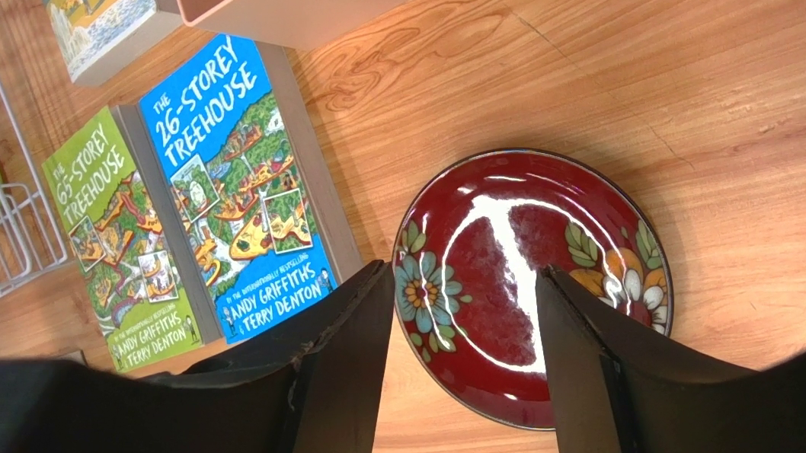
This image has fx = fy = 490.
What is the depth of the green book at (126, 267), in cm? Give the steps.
Physical span ~ 19.6 cm
Endpoints: (76, 133), (161, 359)
Span in the image = sqrt((161 - 76)**2 + (359 - 133)**2) = 241 px
Depth = focal length * physical span / span in the image = 490 * 19.6 / 241 = 39.9 cm
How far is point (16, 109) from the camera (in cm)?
47.3
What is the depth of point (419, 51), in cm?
29.3
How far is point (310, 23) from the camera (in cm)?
28.4
